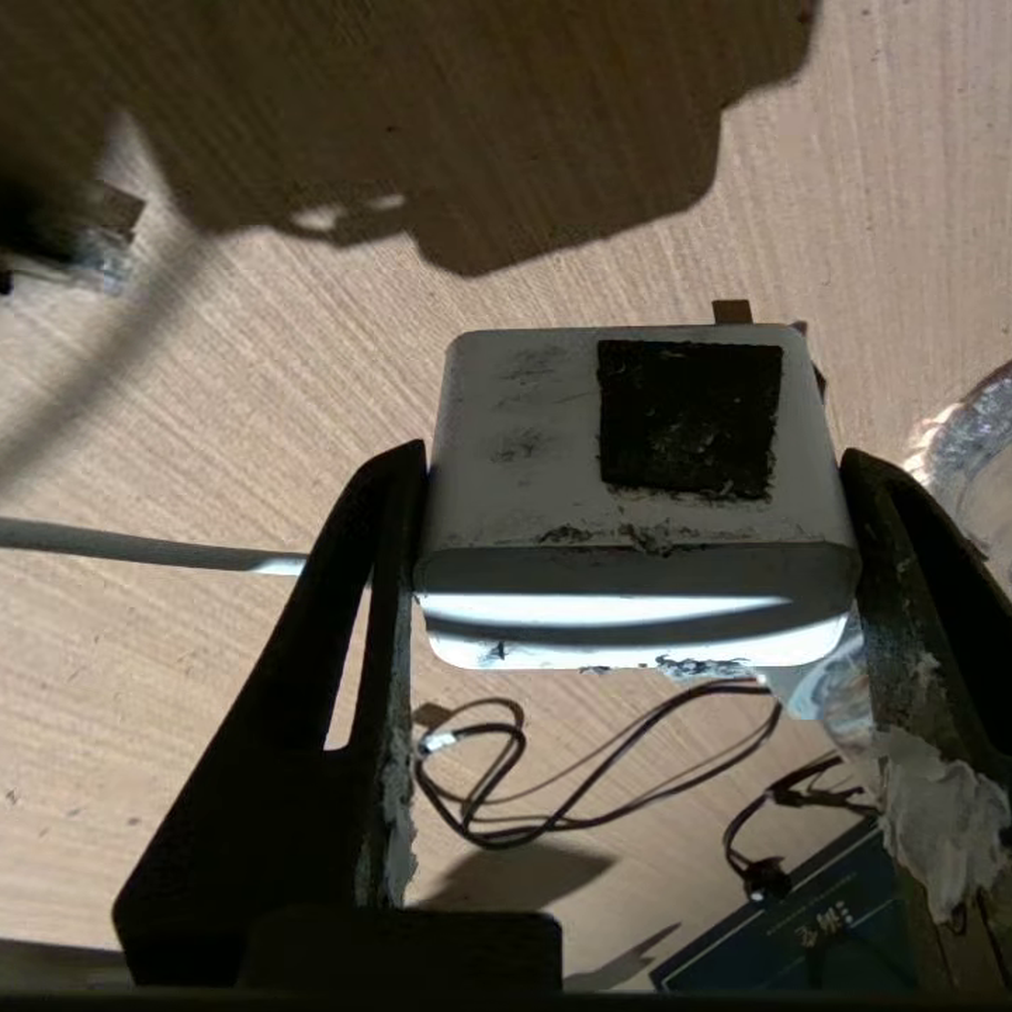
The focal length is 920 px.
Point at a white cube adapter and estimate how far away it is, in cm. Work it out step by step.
Location: (638, 532)
Endpoints: (425, 507), (843, 496)
Size in the image = √((843 − 425)² + (507 − 496)²) = 418 px
Physical size ≈ 5.4 cm
Distance from the camera = focal length × physical size ÷ size in the image = 920 × 5.4 ÷ 418 = 11.9 cm
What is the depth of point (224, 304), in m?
0.160
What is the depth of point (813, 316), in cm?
23.0
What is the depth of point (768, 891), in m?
0.640
